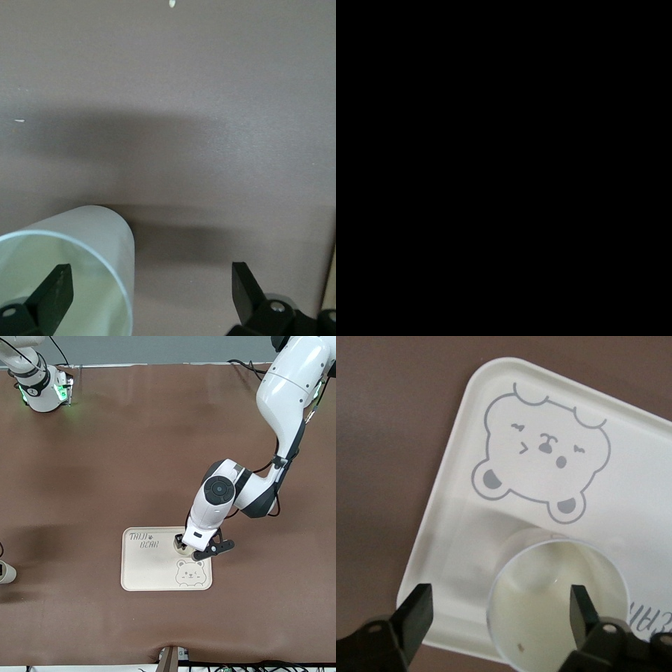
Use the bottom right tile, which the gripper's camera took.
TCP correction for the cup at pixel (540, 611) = 2.5 cm to the right / 2.5 cm down
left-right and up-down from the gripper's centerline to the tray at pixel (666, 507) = 13.4 cm to the right / 4.6 cm up
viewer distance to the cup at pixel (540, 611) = 20.8 cm
